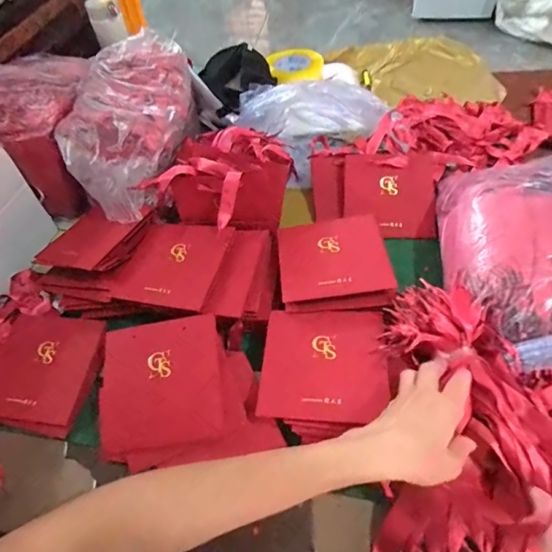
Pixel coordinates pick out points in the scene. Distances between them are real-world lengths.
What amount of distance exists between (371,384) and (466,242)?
222mm

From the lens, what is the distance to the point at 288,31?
197.5 cm

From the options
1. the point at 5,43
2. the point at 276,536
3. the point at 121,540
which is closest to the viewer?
the point at 121,540

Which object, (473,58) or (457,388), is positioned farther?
(473,58)

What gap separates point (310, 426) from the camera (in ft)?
1.474

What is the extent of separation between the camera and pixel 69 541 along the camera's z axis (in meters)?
0.288

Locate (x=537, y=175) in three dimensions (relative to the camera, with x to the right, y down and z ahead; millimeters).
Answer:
(340, -132, 557)

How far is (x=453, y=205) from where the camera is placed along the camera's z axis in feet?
1.959

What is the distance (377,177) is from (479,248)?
21.2 cm

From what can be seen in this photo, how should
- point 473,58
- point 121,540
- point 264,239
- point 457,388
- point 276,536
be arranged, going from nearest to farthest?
point 121,540, point 457,388, point 276,536, point 264,239, point 473,58

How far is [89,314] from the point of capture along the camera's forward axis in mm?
585

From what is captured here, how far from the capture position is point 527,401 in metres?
0.434

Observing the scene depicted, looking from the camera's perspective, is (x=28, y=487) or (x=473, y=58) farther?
(x=473, y=58)

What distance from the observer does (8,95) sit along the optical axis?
58.5 centimetres

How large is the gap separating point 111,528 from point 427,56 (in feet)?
3.286

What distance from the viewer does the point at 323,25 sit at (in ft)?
6.446

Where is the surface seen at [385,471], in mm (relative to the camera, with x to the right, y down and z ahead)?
(85, 151, 333)

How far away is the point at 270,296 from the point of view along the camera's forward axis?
0.553m

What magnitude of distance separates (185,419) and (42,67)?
577 millimetres

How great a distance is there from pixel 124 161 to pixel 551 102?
0.812 meters

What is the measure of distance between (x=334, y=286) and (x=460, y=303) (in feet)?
0.465

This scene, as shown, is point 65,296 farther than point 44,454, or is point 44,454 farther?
point 65,296

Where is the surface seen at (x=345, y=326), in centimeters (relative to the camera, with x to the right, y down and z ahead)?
(8.3, 6.0, 51.1)
